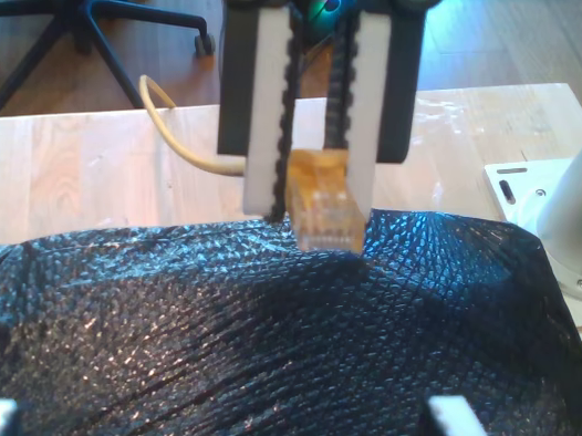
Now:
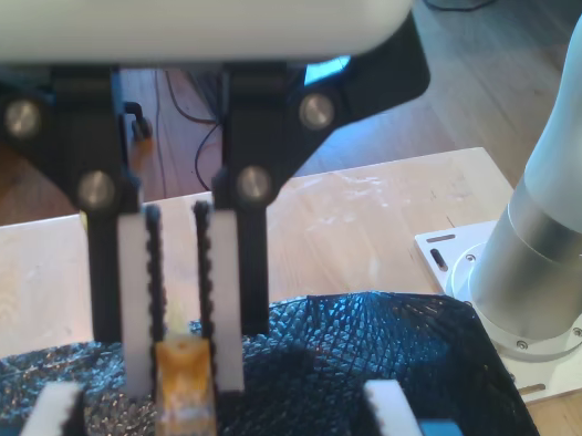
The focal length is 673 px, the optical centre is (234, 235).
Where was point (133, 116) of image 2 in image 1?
[197, 31]
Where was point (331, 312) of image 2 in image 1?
[392, 227]
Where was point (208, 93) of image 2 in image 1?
hidden
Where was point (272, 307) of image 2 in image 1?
hidden
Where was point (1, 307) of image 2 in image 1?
[63, 190]
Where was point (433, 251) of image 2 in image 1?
[502, 183]
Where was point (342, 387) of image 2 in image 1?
[395, 299]
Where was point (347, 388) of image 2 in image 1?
[401, 301]
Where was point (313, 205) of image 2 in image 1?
hidden
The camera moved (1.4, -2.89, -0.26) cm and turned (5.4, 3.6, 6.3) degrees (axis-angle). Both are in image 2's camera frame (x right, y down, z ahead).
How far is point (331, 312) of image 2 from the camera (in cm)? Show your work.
Match in image 1: (392, 227)
Lens distortion: small
Without the rotation = (392, 227) rotated by (-5.4, -3.6, -6.3) degrees = (350, 275)
Shift in y = 275 - 312 = -37 px
Pixels from centre = 275 - 235 = 40 px
Depth = (focal length * move down - pixels from centre * move ahead) / shift = (673 * (-2.89) - 40 * (-0.26)) / (-37) = (-1944.97 - (-10.4)) / (-37) = -1934.57 / (-37) = 52.3 cm
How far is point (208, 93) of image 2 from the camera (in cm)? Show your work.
Match in image 1: hidden, so can't triangulate
Estimated depth: about 191.8 cm
